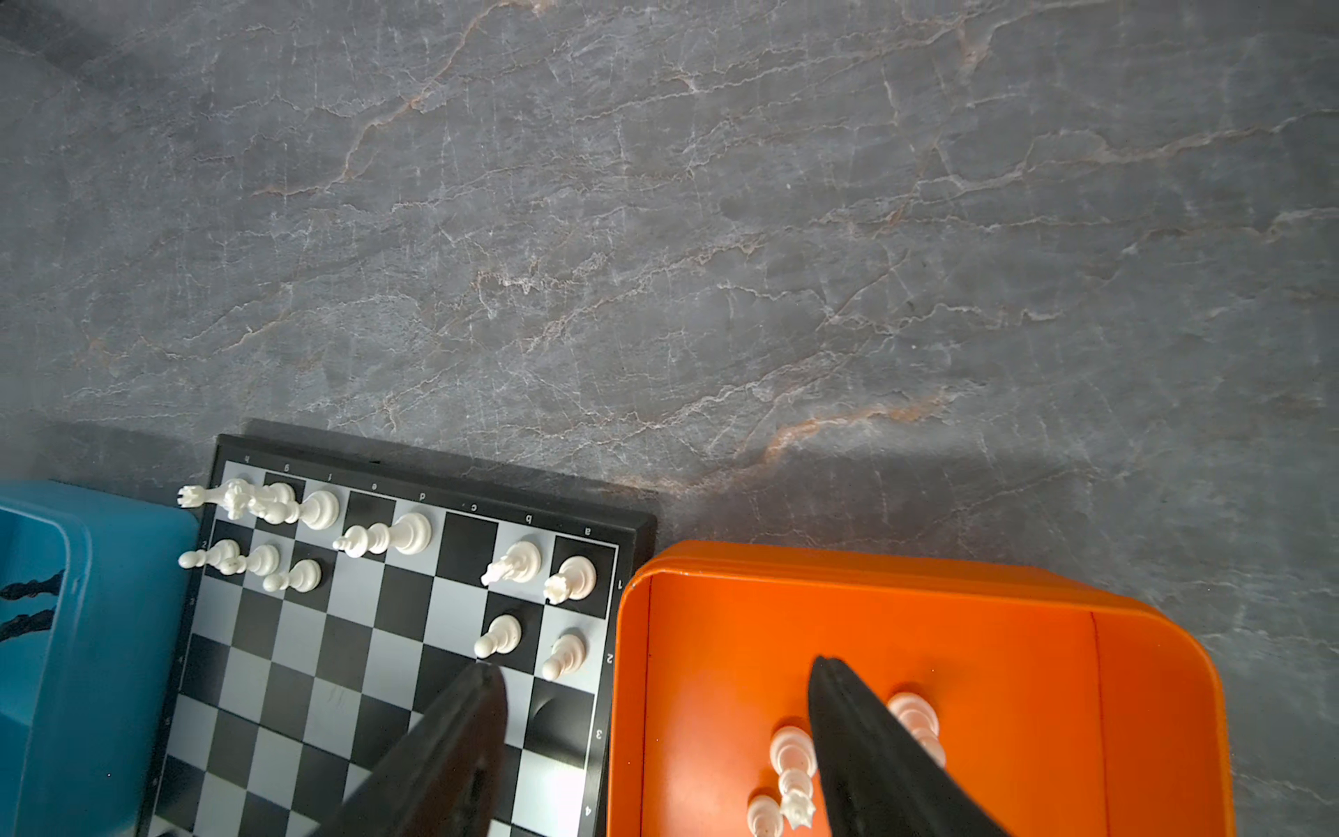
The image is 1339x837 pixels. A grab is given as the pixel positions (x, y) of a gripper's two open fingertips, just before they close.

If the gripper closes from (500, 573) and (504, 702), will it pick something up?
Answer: No

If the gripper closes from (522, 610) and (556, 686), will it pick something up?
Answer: No

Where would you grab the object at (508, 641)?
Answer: [[488, 598], [518, 673]]

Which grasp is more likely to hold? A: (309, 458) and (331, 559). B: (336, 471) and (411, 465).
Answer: A

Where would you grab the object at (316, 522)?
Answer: [[310, 485], [325, 532]]

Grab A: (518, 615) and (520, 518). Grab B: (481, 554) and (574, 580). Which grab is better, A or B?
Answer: A

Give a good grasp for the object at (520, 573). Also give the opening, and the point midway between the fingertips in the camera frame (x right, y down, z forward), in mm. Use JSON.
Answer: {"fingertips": [[496, 586], [546, 541]], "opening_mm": 33, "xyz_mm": [-64, 66, 223]}

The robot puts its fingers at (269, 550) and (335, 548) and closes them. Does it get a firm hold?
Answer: No

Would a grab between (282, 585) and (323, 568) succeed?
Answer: Yes

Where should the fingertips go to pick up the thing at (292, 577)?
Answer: [[292, 533], [315, 617]]

